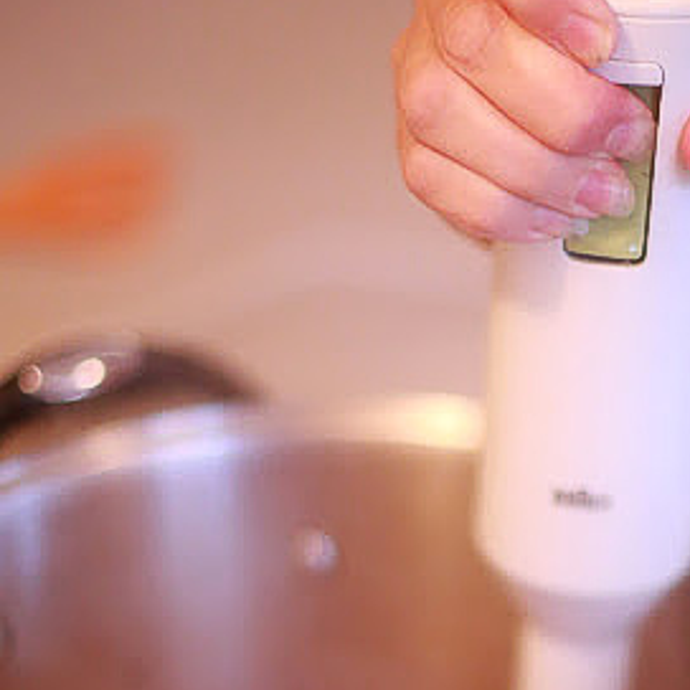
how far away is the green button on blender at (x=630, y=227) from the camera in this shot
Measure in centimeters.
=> It's 69.4 cm away.
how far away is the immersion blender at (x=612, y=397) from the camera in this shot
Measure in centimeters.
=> It's 73.0 cm away.
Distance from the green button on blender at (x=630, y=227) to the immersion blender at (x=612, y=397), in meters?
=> That's roughly 0.056 m.
